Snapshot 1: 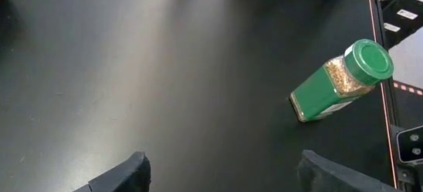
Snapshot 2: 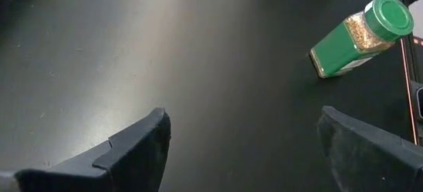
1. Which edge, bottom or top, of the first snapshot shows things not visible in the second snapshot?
Top.
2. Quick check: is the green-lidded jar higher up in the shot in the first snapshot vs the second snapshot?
No.
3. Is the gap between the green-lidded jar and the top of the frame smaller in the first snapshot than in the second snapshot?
No.
